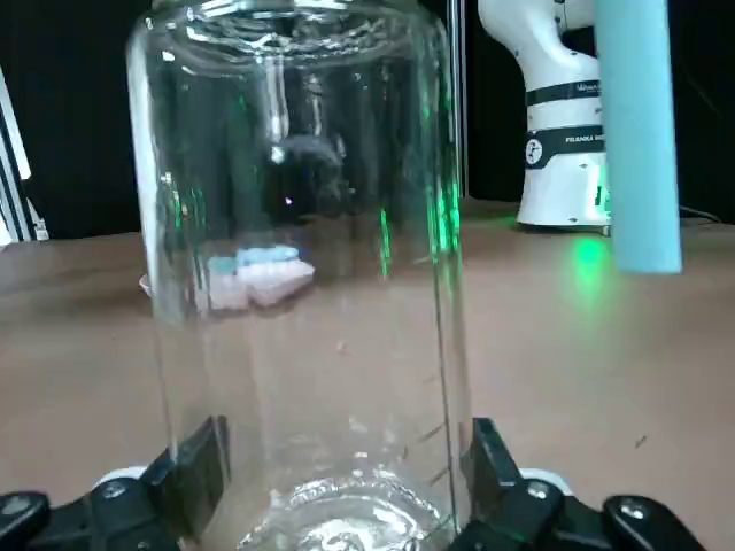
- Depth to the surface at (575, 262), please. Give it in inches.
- 19.4 in
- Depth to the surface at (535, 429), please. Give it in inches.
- 8.0 in
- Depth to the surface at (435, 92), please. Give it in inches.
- 3.8 in
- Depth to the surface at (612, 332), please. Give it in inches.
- 11.8 in
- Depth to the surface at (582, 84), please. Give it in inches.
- 24.1 in
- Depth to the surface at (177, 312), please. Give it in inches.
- 3.7 in
